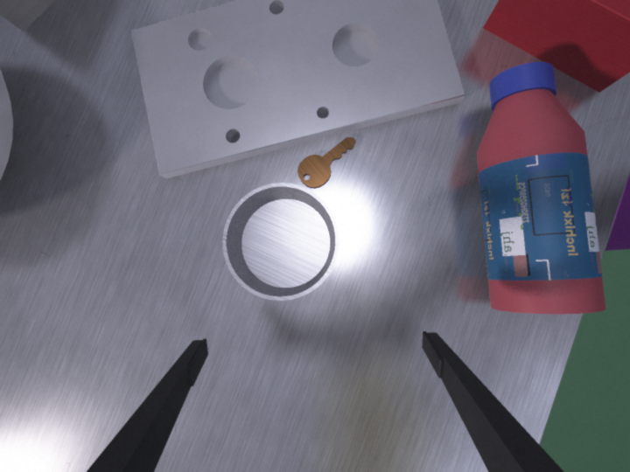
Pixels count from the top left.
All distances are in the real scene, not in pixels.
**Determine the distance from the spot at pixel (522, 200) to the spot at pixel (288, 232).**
12.2 cm

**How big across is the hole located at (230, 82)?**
3.4 cm

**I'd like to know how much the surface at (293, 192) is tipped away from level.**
78°

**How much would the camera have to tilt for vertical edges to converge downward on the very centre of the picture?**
7°

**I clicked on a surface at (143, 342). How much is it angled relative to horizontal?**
0°

